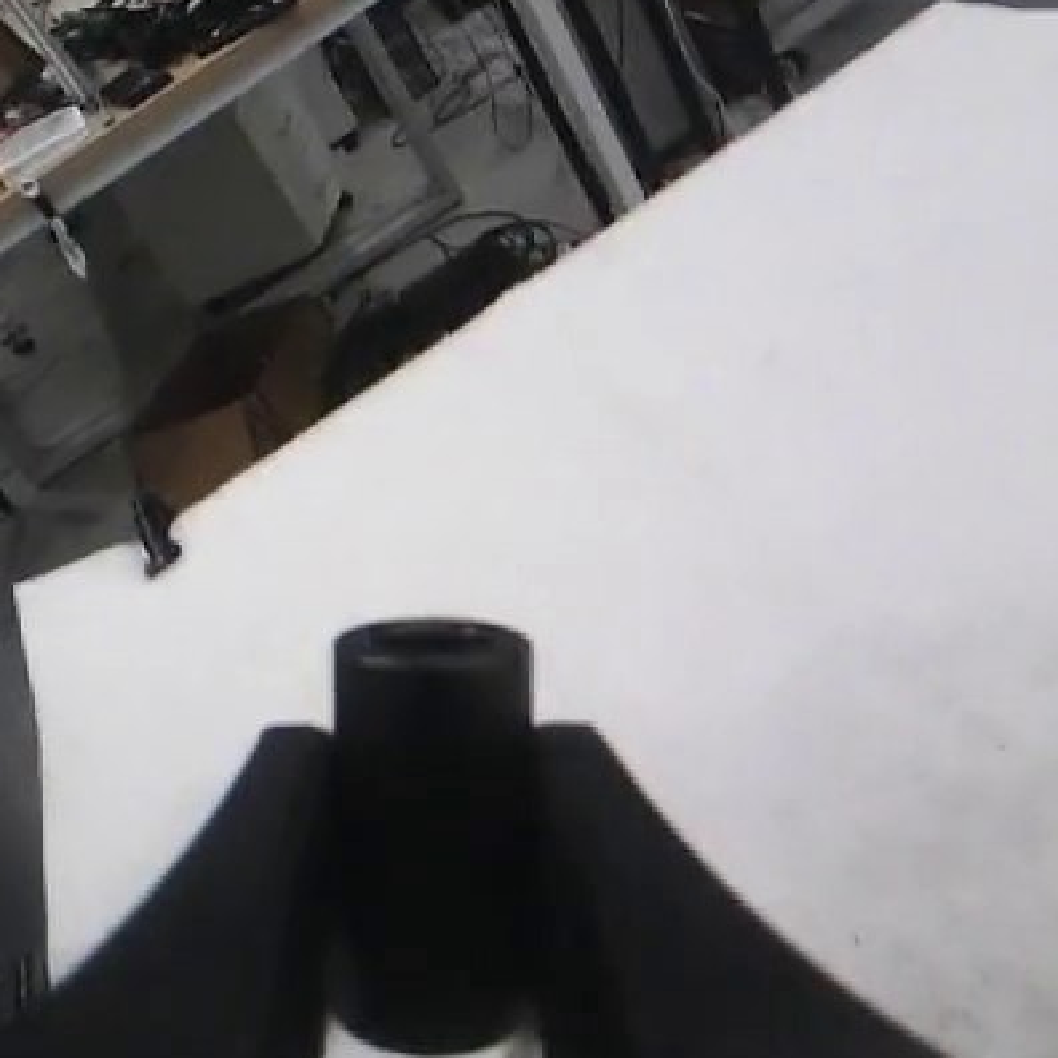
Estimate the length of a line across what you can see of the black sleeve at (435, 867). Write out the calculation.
Physical size ≈ 3.5 cm
Endpoints: (432, 620), (439, 1053)
Apparent size = √((439 − 432)² + (1053 − 620)²) = 433 px
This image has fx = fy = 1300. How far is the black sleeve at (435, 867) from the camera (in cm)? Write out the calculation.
Distance from the camera = focal length × physical size / apparent size = 1300 × 3.5 / 433 = 10.5 cm
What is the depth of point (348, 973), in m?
0.11
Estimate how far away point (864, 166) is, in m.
0.64
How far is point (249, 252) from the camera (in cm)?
306.8
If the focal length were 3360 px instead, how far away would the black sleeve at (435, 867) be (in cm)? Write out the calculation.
Distance from the camera = focal length × physical size / apparent size = 3360 × 3.5 / 433 = 27.2 cm
